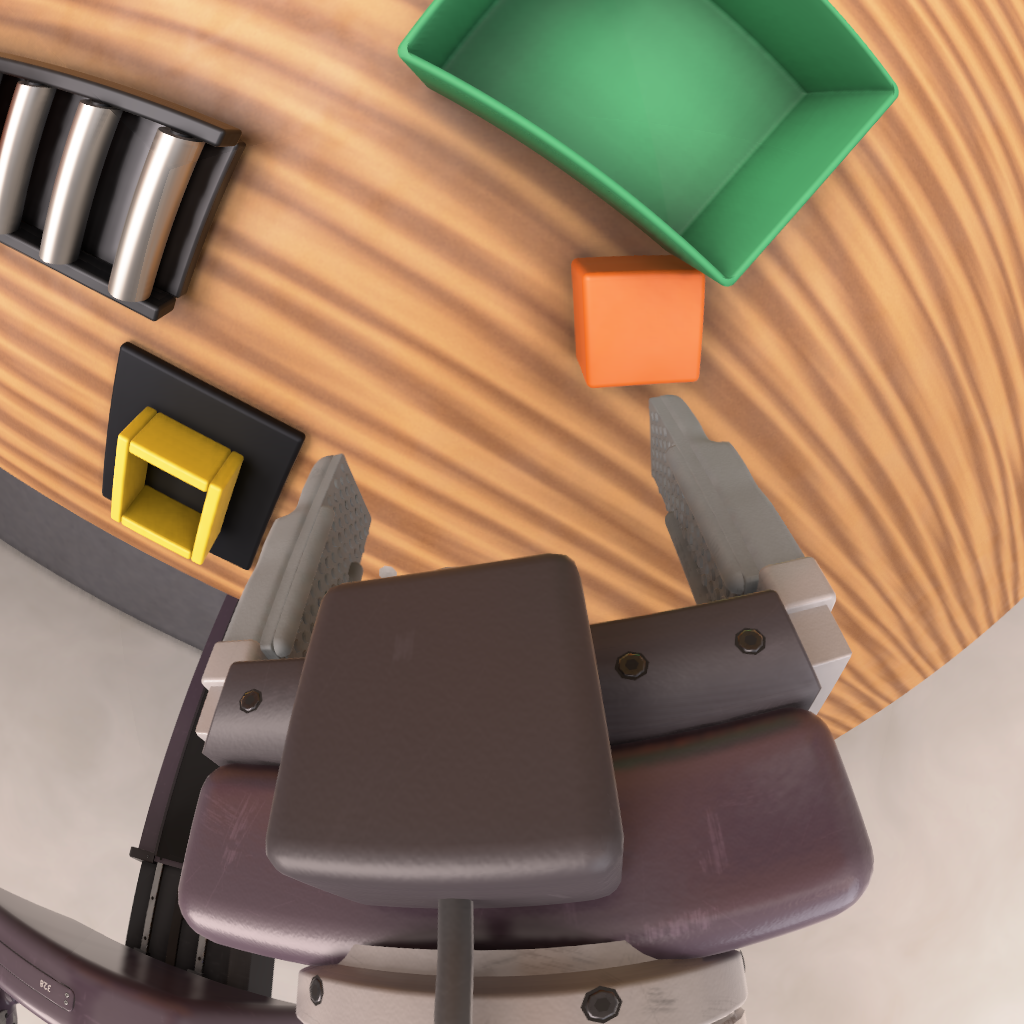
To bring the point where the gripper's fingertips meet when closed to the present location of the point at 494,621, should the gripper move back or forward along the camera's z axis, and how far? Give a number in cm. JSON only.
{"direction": "back", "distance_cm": 10.7}

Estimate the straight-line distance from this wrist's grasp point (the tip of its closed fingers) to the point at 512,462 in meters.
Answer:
0.111

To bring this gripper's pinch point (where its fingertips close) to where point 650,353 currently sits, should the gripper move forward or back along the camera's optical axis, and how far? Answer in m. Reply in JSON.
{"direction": "forward", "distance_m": 0.036}

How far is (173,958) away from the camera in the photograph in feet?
1.098

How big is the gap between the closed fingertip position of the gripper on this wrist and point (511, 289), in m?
0.097

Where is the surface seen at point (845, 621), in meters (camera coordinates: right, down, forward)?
(0.302, 0.099, 0.383)

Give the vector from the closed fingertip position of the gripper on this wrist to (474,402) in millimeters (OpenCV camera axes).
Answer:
(-15, -38, 87)

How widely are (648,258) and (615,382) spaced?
0.057 metres

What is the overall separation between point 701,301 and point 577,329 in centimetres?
5.6

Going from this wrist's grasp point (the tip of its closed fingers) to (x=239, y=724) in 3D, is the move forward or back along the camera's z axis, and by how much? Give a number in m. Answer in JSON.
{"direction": "back", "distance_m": 0.089}

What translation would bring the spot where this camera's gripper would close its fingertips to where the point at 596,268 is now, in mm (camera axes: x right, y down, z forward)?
(36, -78, 22)

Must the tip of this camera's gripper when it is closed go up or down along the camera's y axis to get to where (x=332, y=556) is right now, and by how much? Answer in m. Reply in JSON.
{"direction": "down", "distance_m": 0.028}

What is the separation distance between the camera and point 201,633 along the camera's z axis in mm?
1554

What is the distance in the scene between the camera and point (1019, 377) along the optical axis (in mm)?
225

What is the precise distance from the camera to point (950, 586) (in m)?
0.368

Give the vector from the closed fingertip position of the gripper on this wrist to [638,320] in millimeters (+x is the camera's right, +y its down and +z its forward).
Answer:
(53, -59, 27)

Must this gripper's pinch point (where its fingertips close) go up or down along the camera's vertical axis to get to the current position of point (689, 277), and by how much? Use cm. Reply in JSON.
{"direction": "up", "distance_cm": 7.5}

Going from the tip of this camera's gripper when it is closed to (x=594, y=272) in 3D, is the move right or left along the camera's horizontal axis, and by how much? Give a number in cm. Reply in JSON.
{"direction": "right", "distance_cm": 3.5}

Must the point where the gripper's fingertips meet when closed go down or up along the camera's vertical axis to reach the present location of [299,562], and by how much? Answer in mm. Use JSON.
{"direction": "down", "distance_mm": 28}

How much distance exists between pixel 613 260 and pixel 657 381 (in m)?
0.055
